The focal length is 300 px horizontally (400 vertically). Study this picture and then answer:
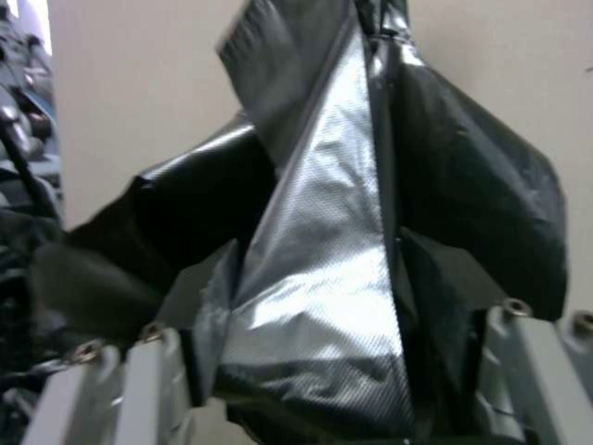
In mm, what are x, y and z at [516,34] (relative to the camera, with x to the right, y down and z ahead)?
(177, -114, 238)

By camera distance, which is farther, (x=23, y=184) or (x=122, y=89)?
(x=23, y=184)

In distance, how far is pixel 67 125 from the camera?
53.5cm

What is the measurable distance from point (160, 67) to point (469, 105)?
379 mm

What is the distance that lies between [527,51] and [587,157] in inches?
3.08

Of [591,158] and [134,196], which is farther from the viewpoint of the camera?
[591,158]

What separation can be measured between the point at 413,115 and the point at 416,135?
0.011 meters

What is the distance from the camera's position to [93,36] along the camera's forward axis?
462mm

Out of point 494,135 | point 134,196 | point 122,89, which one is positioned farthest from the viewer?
point 122,89

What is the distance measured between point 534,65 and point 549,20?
24mm

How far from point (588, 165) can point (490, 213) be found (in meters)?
0.107

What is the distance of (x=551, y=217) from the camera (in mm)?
194

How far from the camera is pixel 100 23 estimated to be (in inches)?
17.69

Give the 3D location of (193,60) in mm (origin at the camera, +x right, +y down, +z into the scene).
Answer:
(-131, -158, 382)

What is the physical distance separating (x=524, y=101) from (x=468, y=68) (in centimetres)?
4.8

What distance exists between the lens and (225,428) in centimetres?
47.7

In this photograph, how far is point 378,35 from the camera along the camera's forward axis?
230 mm

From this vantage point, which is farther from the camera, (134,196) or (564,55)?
(564,55)

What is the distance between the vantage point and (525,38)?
0.773ft

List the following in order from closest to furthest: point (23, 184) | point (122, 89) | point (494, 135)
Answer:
point (494, 135)
point (122, 89)
point (23, 184)

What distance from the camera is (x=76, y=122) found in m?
0.520

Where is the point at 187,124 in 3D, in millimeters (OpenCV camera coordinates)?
(-146, -101, 404)

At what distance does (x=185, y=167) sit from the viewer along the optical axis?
0.153 m
